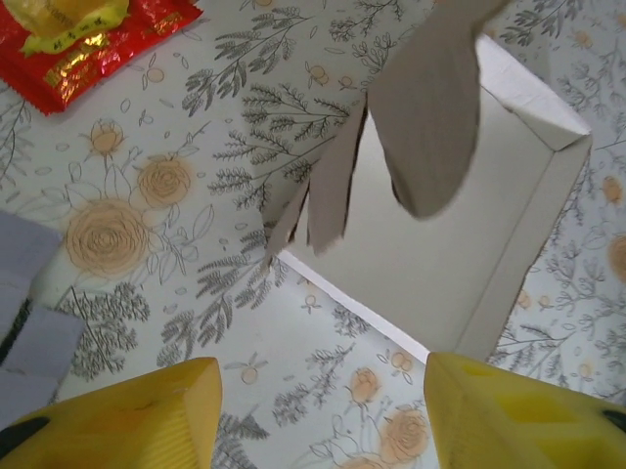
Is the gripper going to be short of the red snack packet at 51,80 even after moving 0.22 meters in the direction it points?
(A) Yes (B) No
B

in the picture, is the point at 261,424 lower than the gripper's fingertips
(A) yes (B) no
A

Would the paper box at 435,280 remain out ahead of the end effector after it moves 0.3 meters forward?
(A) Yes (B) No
B

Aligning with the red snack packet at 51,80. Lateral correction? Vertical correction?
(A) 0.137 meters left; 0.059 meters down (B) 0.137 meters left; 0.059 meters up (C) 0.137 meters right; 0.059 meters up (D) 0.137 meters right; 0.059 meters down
B

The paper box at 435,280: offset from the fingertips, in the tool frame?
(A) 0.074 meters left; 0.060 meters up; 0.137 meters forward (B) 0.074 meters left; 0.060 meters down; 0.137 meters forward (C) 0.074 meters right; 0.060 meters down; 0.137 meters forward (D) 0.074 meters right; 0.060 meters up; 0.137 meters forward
C

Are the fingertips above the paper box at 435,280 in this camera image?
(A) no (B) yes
A

